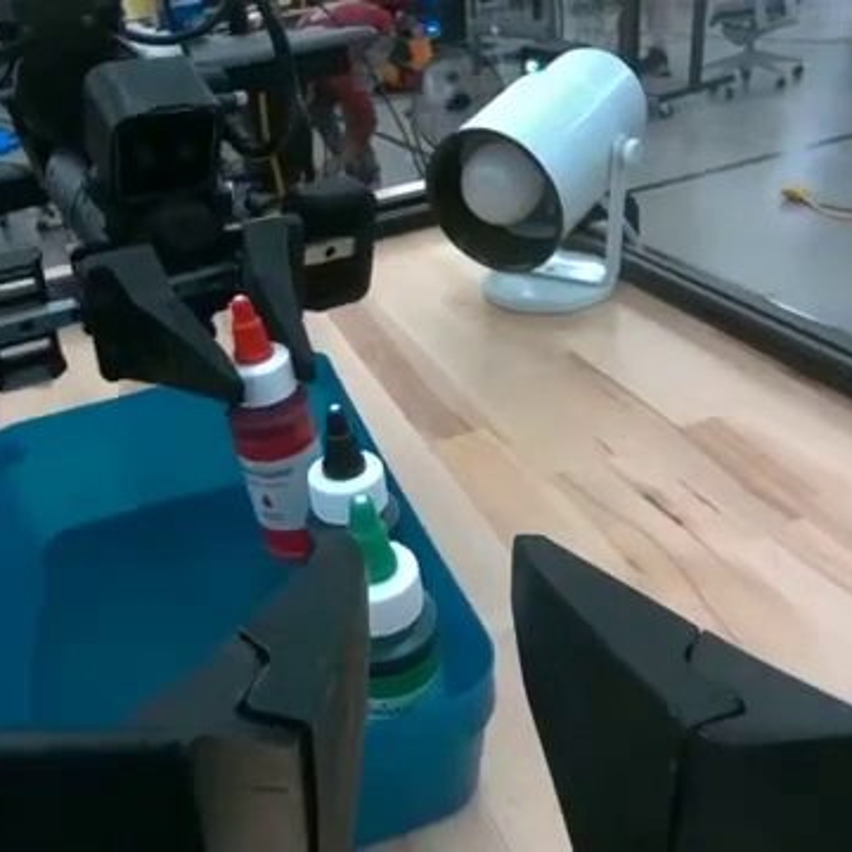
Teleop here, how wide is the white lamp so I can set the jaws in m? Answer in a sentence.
The real width of the white lamp is roughly 0.139 m.

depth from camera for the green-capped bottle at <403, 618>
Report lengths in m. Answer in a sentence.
Measured from the camera, the green-capped bottle at <403, 618> is 0.222 m away.

